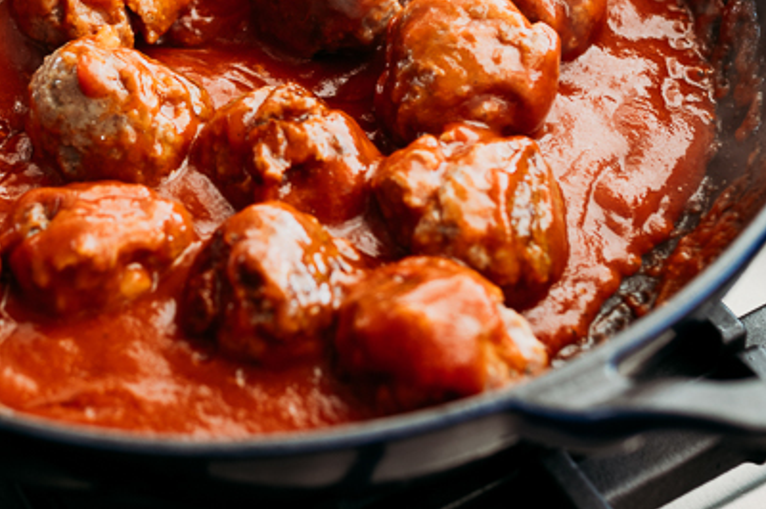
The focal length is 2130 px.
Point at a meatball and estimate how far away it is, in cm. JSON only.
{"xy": [433, 333], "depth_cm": 47.8}
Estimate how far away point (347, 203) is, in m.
0.540
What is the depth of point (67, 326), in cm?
51.9
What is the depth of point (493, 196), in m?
0.519
